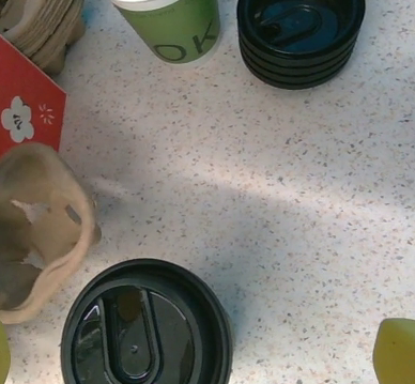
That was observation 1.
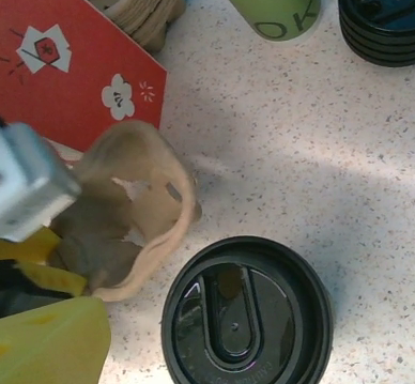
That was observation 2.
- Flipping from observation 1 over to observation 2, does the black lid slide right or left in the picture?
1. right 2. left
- 1
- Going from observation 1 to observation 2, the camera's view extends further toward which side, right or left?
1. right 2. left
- 2
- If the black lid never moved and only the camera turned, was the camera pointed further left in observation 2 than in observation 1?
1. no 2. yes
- 2
